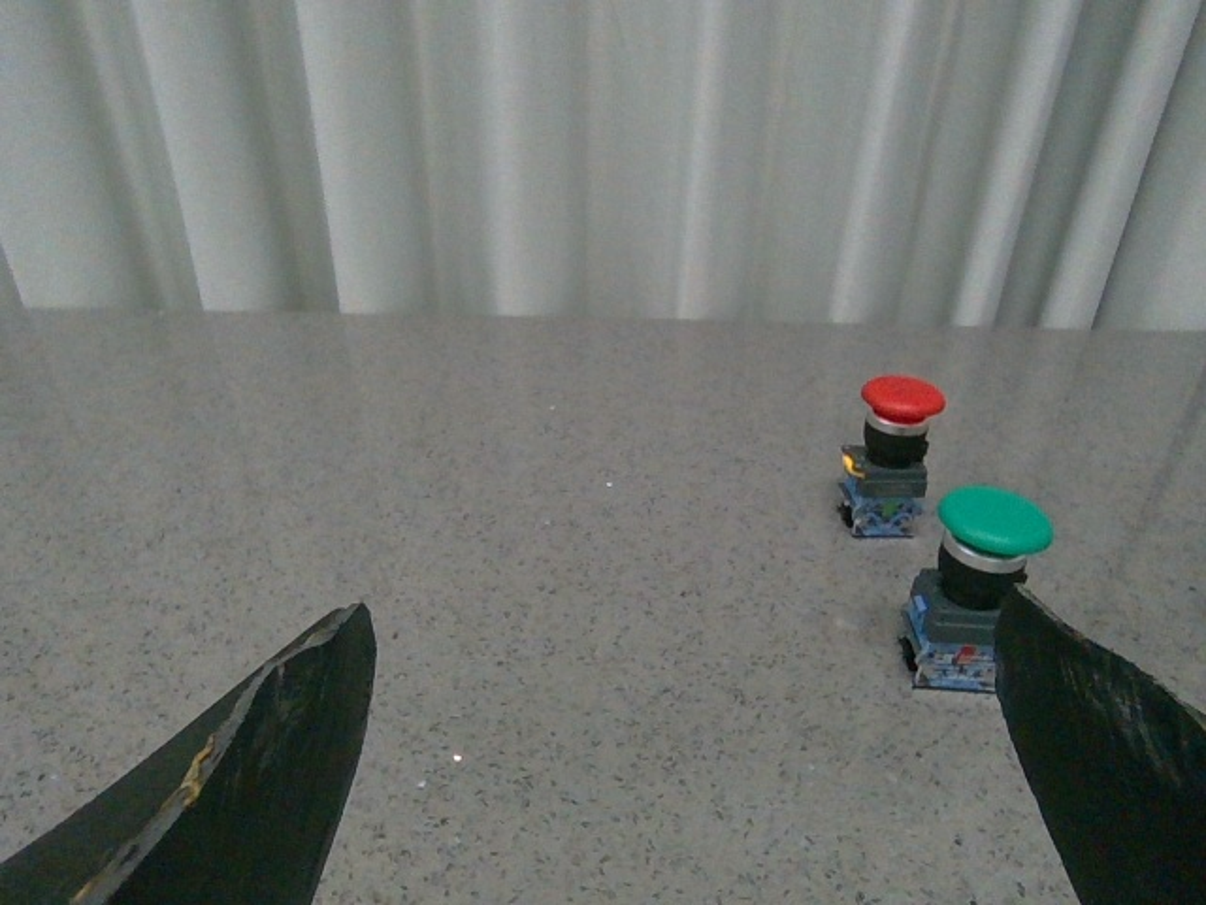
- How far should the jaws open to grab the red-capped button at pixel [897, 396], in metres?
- ~0.036 metres
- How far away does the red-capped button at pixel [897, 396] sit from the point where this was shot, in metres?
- ~0.354 metres
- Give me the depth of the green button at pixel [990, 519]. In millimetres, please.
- ~262 millimetres
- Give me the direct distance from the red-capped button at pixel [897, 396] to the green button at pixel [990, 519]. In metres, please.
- ~0.105 metres
